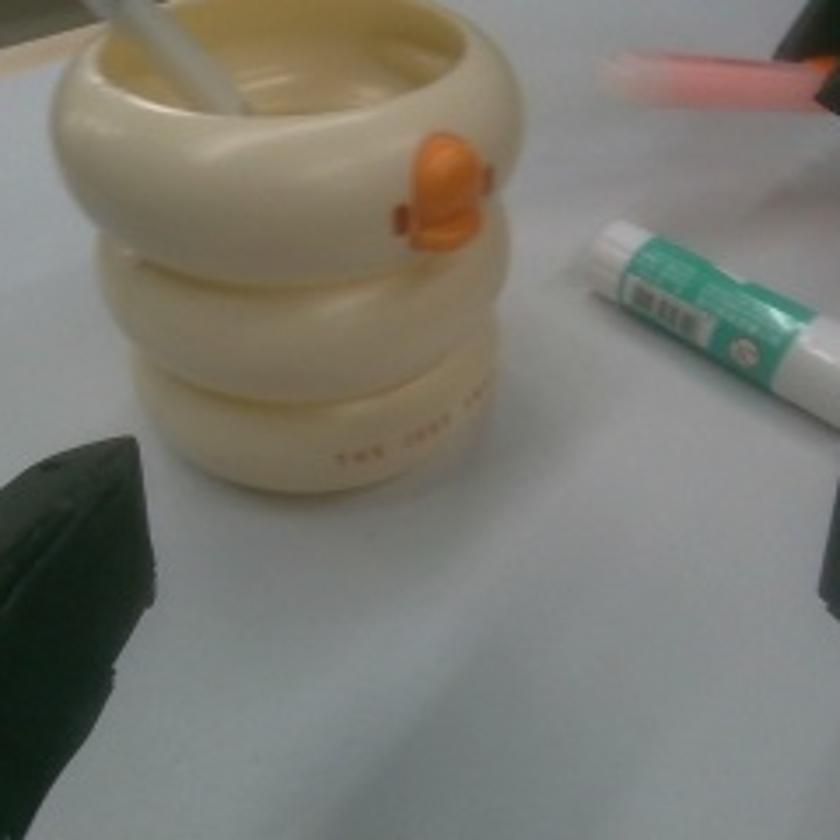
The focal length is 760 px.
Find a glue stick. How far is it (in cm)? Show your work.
Position in the image: (782, 344)
Endpoints: (718, 363), (757, 285)
Apparent size = sqrt((757 - 718)**2 + (363 - 285)**2) = 87 px
Actual size ~ 2.5 cm
Depth = focal length * actual size / apparent size = 760 * 2.5 / 87 = 21.8 cm
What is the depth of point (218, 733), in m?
0.16
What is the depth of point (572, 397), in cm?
22.9
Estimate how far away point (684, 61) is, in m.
0.25
